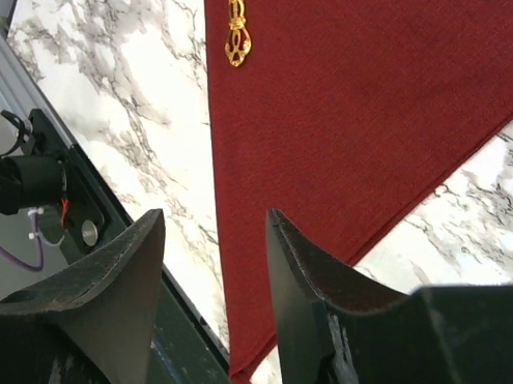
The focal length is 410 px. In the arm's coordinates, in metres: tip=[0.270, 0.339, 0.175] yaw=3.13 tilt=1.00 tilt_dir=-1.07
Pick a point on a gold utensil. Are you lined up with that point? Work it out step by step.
Gold utensil: at (238, 46)
Going straight down, the gripper lands at: (364, 184)
Offset right in the picture ≈ -0.099 m
Offset up in the picture ≈ 0.106 m
Picture right, in the arm's axes = (cos(yaw), sin(yaw)) = (cos(3.13), sin(3.13)) = (-1.000, 0.012)
Picture up, in the arm's axes = (-sin(yaw), cos(yaw)) = (-0.012, -1.000)
Move = offset right × picture right + offset up × picture up = -0.099 × (-1.000, 0.012) + 0.106 × (-0.012, -1.000) = (0.098, -0.107) m
Target = tip + move = (0.270, 0.339) + (0.098, -0.107) = (0.368, 0.232) m
Length of the move = √(0.098² + (-0.107)²) = 0.145 m
Lined up (within 0.02 m)? 0.145 ≥ 0.02, so no
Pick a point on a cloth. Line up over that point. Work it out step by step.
Cloth: at (404, 32)
Going straight down, the gripper lands at: (364, 184)
Offset right in the picture ≈ 0.026 m
Offset up in the picture ≈ 0.095 m
Picture right, in the arm's axes = (cos(yaw), sin(yaw)) = (cos(3.13), sin(3.13)) = (-1.000, 0.012)
Picture up, in the arm's axes = (-sin(yaw), cos(yaw)) = (-0.012, -1.000)
Move = offset right × picture right + offset up × picture up = 0.026 × (-1.000, 0.012) + 0.095 × (-0.012, -1.000) = (-0.027, -0.095) m
Target = tip + move = (0.270, 0.339) + (-0.027, -0.095) = (0.243, 0.244) m
Length of the move = √((-0.027)² + (-0.095)²) = 0.099 m
Already lined up (within 0.02 m)? 0.099 ≥ 0.02, so no
